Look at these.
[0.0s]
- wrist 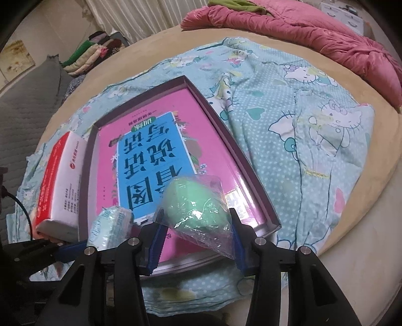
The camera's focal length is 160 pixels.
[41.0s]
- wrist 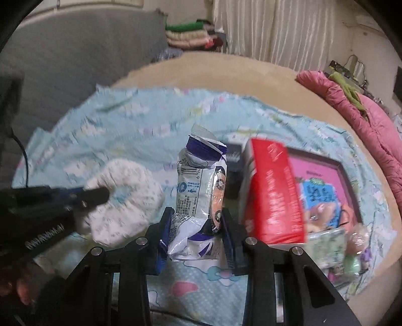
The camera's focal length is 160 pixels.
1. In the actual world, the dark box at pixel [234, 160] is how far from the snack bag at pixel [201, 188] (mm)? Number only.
141
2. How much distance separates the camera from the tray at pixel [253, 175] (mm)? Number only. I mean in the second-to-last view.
137
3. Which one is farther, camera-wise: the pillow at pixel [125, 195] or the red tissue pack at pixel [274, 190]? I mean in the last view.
red tissue pack
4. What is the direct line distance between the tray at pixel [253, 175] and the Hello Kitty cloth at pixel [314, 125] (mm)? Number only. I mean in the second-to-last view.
132
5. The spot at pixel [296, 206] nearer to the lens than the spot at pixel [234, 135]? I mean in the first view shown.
Yes
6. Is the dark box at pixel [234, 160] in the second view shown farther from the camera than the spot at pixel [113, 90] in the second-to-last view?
No
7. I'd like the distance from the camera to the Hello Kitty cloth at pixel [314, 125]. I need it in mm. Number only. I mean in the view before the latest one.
164
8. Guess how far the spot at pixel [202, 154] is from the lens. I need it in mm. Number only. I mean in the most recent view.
119
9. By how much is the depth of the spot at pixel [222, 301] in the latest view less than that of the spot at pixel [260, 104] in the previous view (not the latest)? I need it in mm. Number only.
55
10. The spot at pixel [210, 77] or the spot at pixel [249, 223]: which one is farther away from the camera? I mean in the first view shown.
spot at pixel [210, 77]
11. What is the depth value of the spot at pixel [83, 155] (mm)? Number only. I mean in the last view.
315
